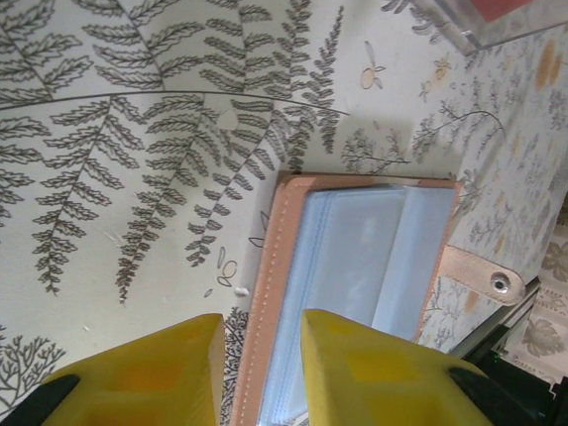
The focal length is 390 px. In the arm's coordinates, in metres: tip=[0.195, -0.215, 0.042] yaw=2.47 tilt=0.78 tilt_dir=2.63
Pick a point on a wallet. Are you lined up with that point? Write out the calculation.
Wallet: pixel (357, 250)
Going straight down, the gripper lands at: (193, 282)
Offset right in the image ≈ 0.068 m
Offset up in the image ≈ -0.011 m (measured parallel to the ground, though from here the point appears above the landing spot)
Image right, in the arm's axes = (cos(yaw), sin(yaw)) = (cos(2.47), sin(2.47)) = (-0.783, 0.622)
Image up, in the arm's axes = (-sin(yaw), cos(yaw)) = (-0.622, -0.783)
Move = offset right × image right + offset up × image up = 0.068 × (-0.783, 0.622) + (-0.011) × (-0.622, -0.783) = (-0.046, 0.051) m
New position = tip + move = (0.195, -0.215) + (-0.046, 0.051) = (0.149, -0.164) m
Length of the move = √((-0.046)² + 0.051²) = 0.069 m
Lined up (within 0.02 m)? 0.069 ≥ 0.02, so no
